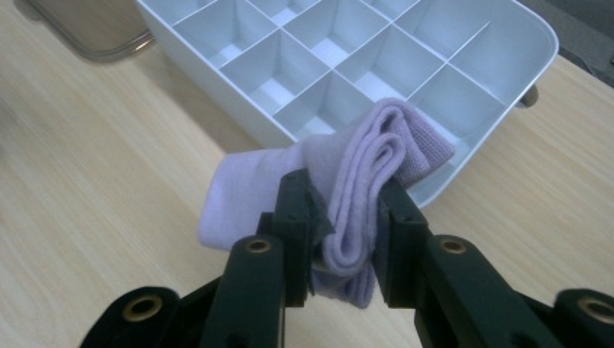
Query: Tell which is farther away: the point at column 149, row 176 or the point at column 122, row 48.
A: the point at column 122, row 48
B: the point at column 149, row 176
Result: A
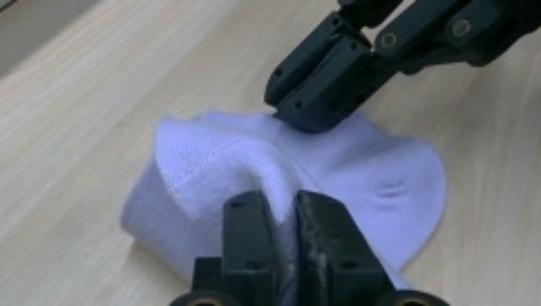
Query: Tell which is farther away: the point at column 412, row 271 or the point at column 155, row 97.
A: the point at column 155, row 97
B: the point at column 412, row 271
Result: A
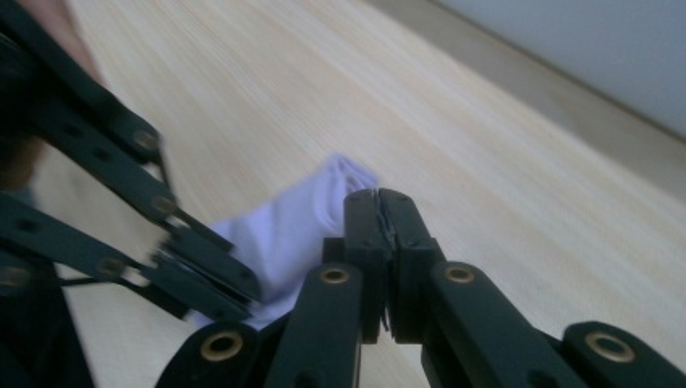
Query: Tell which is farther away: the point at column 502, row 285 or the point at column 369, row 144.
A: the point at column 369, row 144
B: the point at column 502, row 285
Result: A
